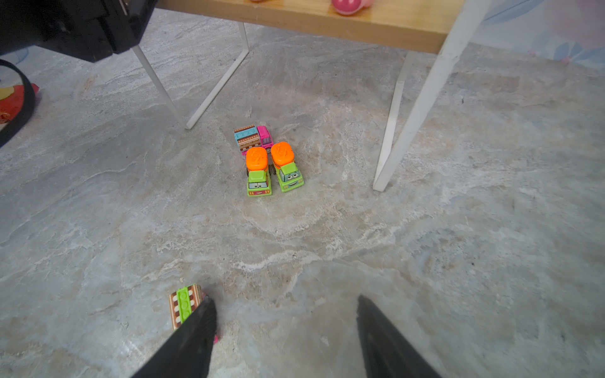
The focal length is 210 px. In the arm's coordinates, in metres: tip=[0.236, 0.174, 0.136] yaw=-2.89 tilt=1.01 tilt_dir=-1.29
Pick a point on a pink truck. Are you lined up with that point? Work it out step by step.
Pink truck: at (253, 135)
Where the gripper would land if lowered vertically: (291, 317)
Error right in the picture ≈ -0.044 m
Error up in the picture ≈ 0.188 m
Picture right, in the arm's axes = (cos(yaw), sin(yaw)) = (cos(-2.89), sin(-2.89)) = (-0.969, -0.249)
Picture up, in the arm's axes = (-sin(yaw), cos(yaw)) = (0.249, -0.969)
Move = error right × picture right + error up × picture up = -0.044 × (-0.969, -0.249) + 0.188 × (0.249, -0.969) = (0.089, -0.171) m
New position = tip + move = (0.236, 0.174) + (0.089, -0.171) = (0.325, 0.003) m
Length of the move = √(0.089² + (-0.171)²) = 0.193 m
Lined up (within 0.02 m)? 0.193 ≥ 0.02, so no
